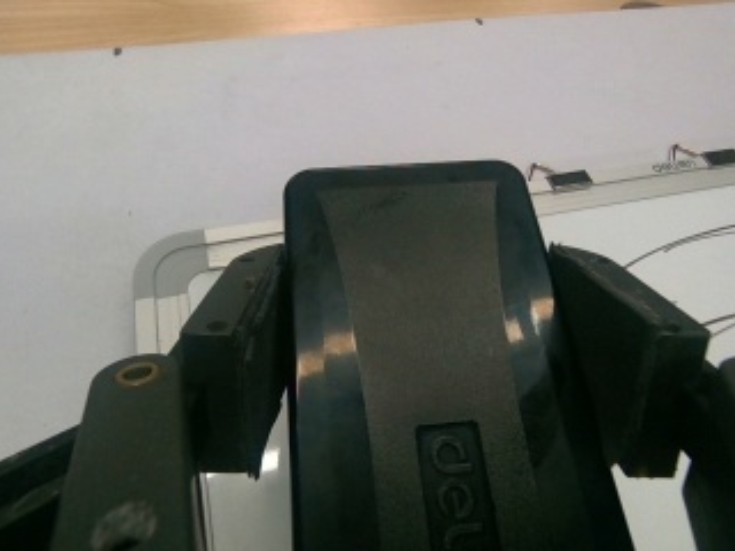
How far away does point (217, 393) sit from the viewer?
6.6cm

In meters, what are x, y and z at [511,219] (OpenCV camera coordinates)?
(0.025, -0.010, 0.089)

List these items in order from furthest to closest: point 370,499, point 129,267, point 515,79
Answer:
point 515,79
point 129,267
point 370,499

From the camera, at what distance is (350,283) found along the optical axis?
8.0cm

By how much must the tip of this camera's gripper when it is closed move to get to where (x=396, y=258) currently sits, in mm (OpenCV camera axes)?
(-5, -5, -29)

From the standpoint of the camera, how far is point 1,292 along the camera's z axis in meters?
0.173

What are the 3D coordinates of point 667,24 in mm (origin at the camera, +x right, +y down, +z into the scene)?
(189, -159, 313)

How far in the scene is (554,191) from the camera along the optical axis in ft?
0.670

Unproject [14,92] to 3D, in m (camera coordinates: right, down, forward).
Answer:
(-0.162, -0.084, 0.227)

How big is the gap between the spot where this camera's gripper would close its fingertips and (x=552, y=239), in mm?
104

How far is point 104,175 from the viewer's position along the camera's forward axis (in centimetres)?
20.5

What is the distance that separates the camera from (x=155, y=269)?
0.169 metres

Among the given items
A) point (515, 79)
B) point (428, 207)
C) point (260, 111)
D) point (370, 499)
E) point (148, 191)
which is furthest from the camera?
point (515, 79)

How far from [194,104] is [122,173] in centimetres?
5.1

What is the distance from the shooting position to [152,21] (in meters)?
0.289

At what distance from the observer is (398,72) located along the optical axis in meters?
0.260

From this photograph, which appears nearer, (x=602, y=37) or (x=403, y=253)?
(x=403, y=253)

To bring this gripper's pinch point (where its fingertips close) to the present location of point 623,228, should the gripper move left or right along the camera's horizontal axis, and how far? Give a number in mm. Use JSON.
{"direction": "right", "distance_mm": 94}

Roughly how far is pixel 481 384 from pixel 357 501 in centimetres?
2.4

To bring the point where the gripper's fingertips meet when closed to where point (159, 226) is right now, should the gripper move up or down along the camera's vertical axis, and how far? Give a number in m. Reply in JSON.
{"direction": "up", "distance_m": 0.021}

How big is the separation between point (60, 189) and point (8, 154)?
0.105ft

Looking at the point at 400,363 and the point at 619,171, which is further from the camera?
the point at 619,171

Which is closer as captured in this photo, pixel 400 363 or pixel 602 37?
pixel 400 363

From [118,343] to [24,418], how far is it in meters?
0.034

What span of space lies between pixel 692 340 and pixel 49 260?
0.649 ft

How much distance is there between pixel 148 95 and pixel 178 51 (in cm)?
3.6

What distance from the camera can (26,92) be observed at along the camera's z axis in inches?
8.97
